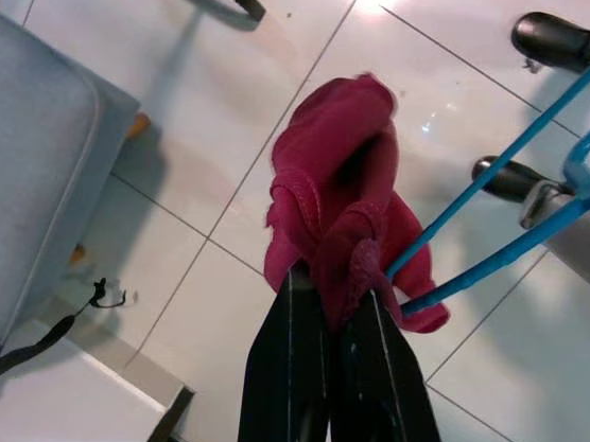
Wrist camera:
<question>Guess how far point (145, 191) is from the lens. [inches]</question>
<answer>~37.3 in.</answer>
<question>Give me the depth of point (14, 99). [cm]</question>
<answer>~54.9 cm.</answer>
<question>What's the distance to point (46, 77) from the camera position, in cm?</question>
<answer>~54.7 cm.</answer>
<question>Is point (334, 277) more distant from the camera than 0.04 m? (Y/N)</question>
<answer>Y.</answer>
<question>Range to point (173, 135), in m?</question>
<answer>~0.901 m.</answer>
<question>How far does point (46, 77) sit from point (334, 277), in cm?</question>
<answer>~60.6 cm.</answer>
